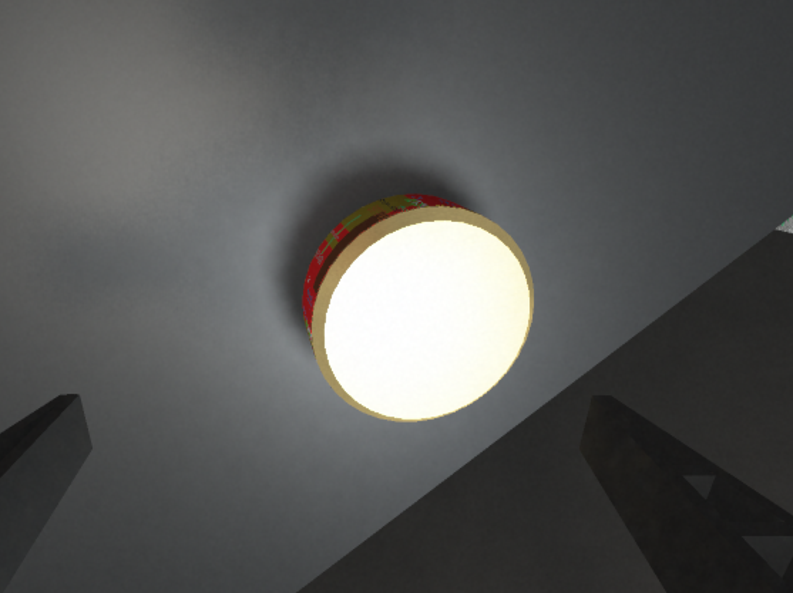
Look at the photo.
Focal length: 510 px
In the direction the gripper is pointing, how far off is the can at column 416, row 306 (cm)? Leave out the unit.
7
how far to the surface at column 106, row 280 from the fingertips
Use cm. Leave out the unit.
12
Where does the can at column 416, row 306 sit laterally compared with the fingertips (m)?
right: 0.03
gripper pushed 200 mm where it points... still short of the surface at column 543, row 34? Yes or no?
no
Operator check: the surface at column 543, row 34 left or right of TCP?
right
